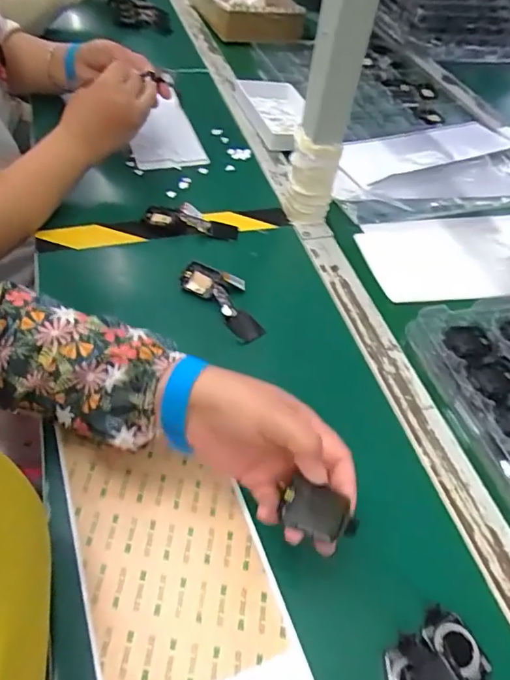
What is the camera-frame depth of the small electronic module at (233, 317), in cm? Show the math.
Edge pixels: (188, 264), (264, 333)
True size parallel to the image plane ≈ 10.7 cm
Size in pixels = √((264 - 188)² + (333 - 264)²) = 103 px
Focal length ≈ 500 px
Distance = focal length × true size / size in pixels = 500 × 10.7 / 103 = 51.9 cm
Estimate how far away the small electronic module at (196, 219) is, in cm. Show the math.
Edge pixels: (146, 210), (237, 228)
True size parallel to the image plane ≈ 11.3 cm
Size in pixels = √((237 - 146)² + (228 - 210)²) = 93 px
Distance = focal length × true size / size in pixels = 500 × 11.3 / 93 = 60.8 cm
